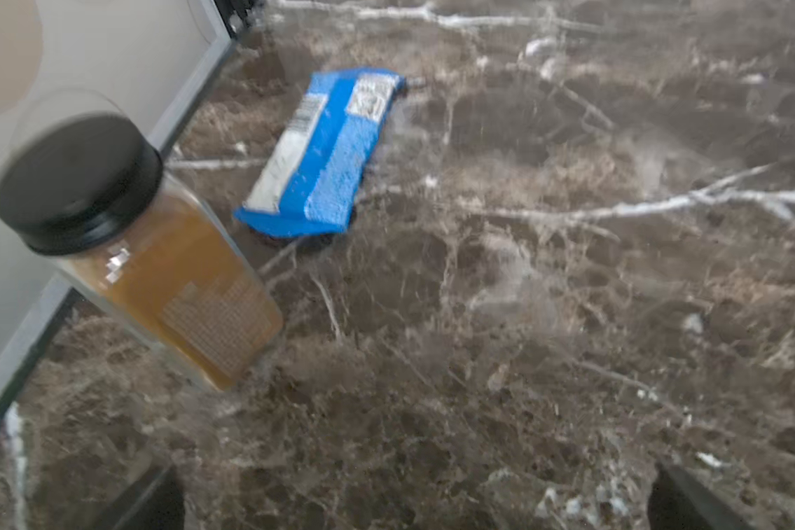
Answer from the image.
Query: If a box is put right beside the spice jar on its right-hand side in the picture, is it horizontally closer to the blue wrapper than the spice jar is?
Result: yes
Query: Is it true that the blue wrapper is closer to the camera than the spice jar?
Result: no
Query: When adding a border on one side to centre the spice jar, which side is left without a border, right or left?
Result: right
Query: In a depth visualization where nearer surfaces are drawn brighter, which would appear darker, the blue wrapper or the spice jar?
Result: the blue wrapper
